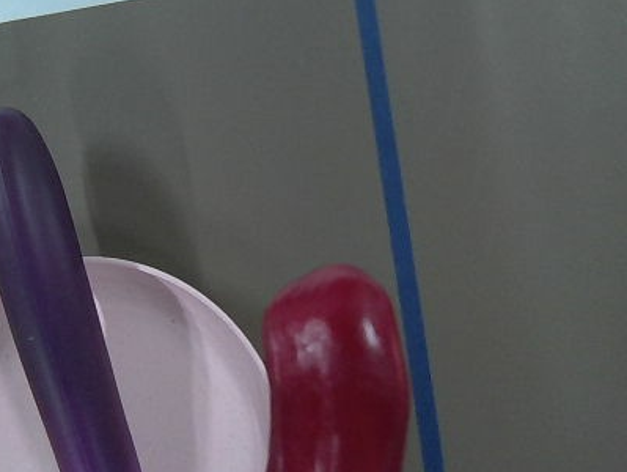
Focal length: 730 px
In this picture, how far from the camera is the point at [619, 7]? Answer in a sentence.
The camera sees the point at [619, 7] at a depth of 36.4 cm.
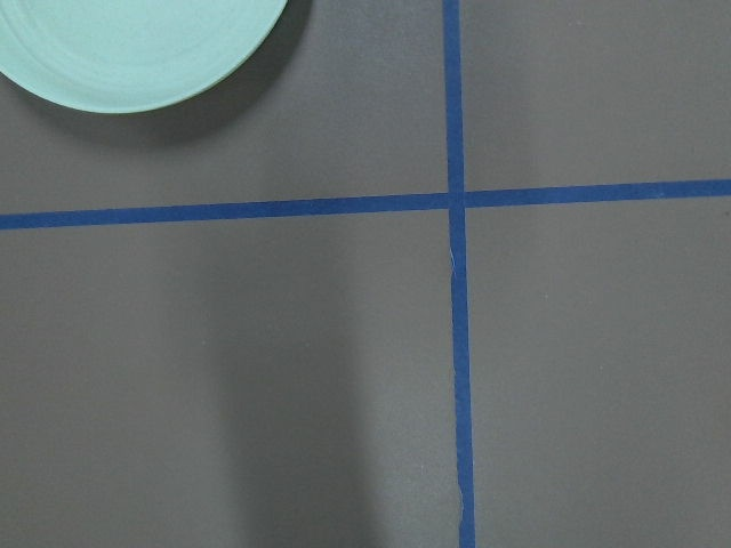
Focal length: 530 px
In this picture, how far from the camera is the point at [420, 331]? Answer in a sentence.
The camera sees the point at [420, 331] at a depth of 34.3 cm.
